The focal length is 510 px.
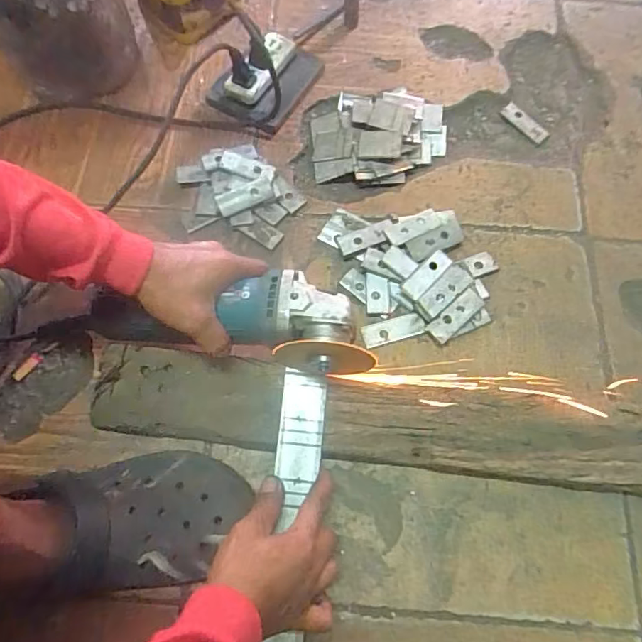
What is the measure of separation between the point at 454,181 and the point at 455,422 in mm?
305

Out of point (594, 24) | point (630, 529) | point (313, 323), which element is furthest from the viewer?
point (594, 24)

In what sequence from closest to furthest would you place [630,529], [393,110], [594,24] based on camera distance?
[630,529]
[393,110]
[594,24]

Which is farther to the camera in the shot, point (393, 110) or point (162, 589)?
point (393, 110)

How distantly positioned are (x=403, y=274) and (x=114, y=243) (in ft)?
0.962

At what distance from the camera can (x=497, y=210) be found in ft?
1.993

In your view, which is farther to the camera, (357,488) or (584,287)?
(584,287)

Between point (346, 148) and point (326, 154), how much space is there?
1.03 inches

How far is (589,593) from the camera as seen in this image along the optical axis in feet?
1.497

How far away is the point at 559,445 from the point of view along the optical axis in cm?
46.9

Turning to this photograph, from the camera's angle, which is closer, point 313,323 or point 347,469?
point 313,323

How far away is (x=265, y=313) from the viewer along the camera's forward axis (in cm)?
43.1

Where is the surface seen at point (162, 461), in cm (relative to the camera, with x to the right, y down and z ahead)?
(-14.2, 12.7, 46.0)

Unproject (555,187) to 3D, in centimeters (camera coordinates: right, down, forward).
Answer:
(28.3, -16.2, 61.8)

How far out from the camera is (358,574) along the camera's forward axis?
0.457 meters

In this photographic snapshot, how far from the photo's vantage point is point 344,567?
45.9 cm

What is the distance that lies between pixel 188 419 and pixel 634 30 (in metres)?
0.799

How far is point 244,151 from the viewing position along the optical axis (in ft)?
1.997

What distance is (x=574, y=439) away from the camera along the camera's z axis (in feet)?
1.539

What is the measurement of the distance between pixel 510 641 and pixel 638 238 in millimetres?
456

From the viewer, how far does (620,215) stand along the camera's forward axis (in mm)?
608

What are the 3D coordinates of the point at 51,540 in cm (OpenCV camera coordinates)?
(-20.4, 16.6, 38.7)

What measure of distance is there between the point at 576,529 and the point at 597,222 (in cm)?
34.6
